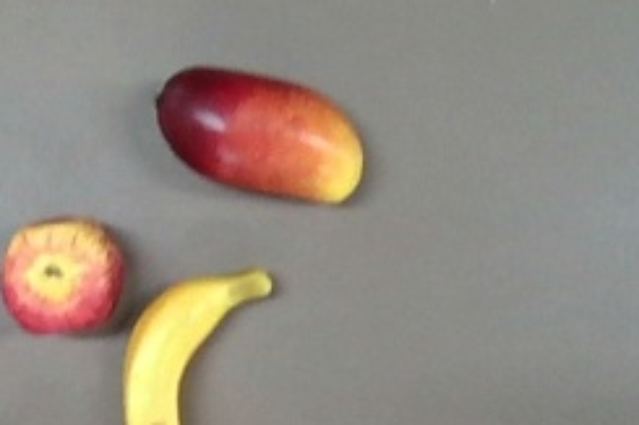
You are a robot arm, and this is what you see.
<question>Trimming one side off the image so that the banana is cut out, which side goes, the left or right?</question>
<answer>Left.</answer>
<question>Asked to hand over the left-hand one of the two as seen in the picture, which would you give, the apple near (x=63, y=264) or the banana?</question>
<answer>The apple.</answer>
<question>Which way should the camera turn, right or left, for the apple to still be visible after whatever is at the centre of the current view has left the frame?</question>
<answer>Left.</answer>
